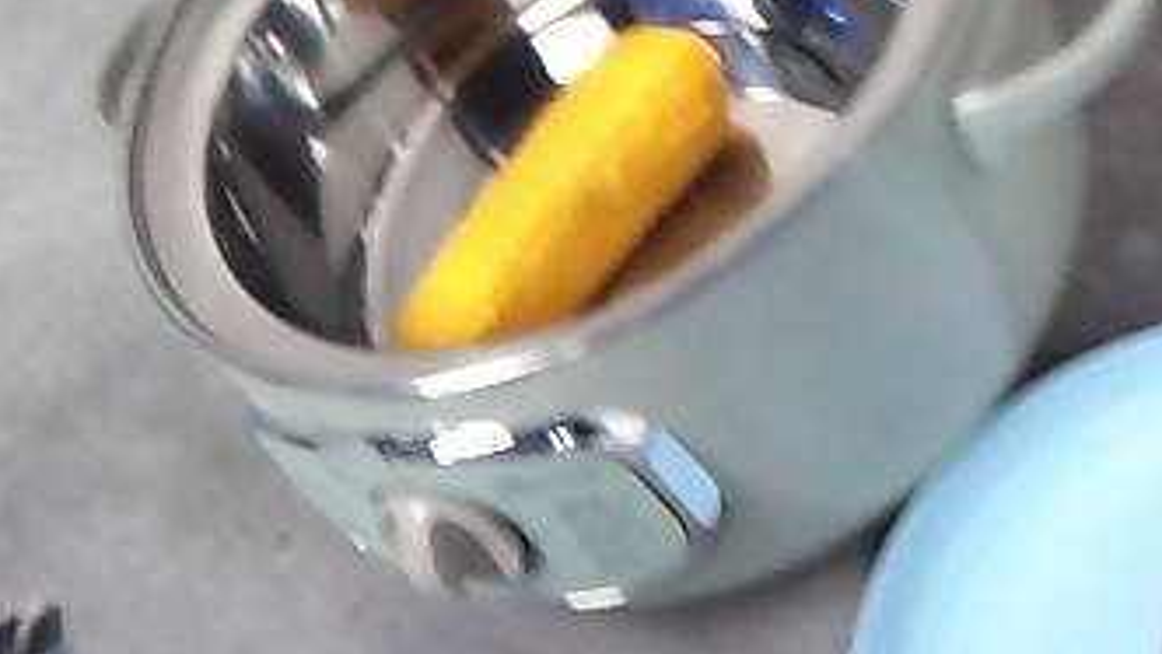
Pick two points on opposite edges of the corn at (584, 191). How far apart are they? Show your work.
Actual size ≈ 4.4 cm
Edges: (519, 144), (646, 236)
Size in pixels = √((646 − 519)² + (236 − 144)²) = 157 px
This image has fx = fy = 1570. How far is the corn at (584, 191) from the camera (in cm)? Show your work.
Depth = focal length × actual size ÷ size in pixels = 1570 × 4.4 ÷ 157 = 44.0 cm
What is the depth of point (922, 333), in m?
0.372
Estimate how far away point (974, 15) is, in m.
0.345
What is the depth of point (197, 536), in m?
0.532
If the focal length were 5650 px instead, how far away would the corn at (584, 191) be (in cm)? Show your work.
Depth = focal length × actual size ÷ size in pixels = 5650 × 4.4 ÷ 157 = 158.3 cm
